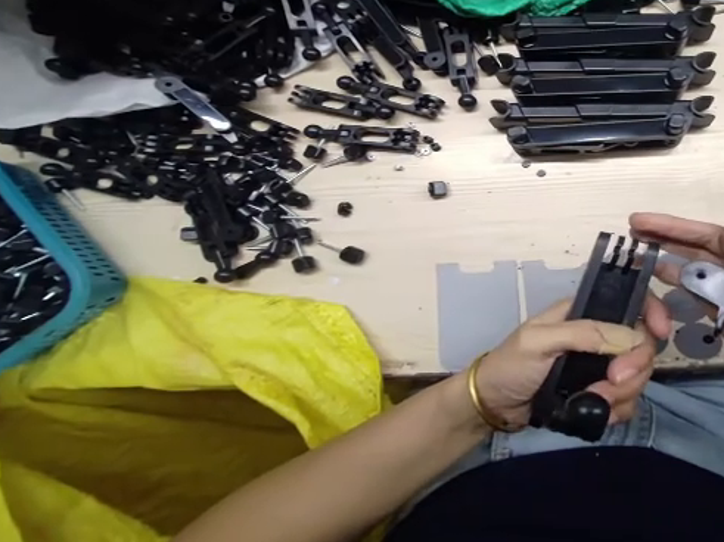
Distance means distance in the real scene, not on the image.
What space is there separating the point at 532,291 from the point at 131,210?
375 mm

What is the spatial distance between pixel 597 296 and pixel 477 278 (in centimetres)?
14.1

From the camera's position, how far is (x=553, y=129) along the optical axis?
302mm

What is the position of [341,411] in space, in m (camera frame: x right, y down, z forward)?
(-0.006, 0.130, 0.395)

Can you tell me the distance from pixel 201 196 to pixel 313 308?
0.16 meters

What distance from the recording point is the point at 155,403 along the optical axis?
2.165 ft

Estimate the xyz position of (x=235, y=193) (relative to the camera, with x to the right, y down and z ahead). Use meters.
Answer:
(-0.099, -0.087, 0.443)

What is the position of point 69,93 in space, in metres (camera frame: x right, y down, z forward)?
(-0.230, -0.199, 0.467)

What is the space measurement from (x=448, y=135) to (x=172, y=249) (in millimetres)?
276

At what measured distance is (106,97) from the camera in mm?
456

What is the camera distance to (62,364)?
1.766 feet

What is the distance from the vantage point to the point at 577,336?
0.21 m

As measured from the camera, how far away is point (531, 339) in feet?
0.73

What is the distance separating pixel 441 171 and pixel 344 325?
0.18 meters

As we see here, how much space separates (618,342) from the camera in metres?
0.21

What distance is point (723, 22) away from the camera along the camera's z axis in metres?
0.26

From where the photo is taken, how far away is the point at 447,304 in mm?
384
